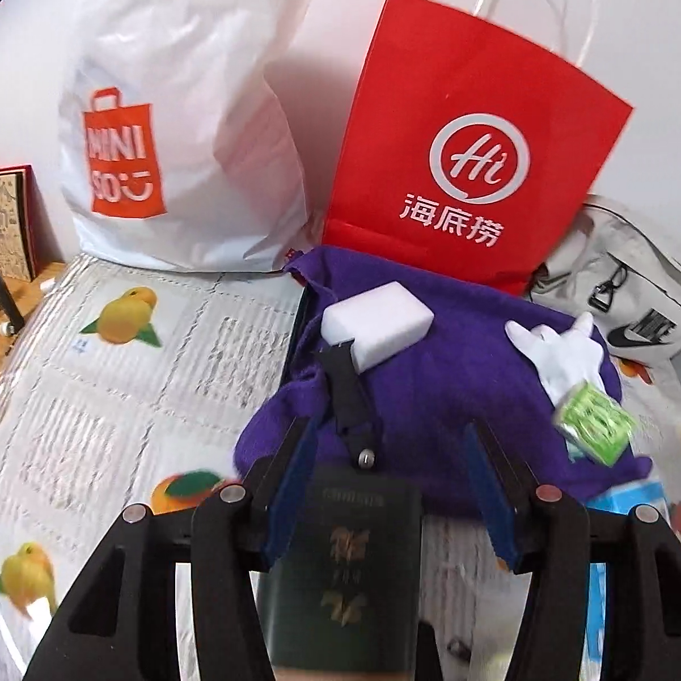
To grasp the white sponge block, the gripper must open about 0.055 m.
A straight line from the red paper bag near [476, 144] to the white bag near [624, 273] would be 0.241 m long.
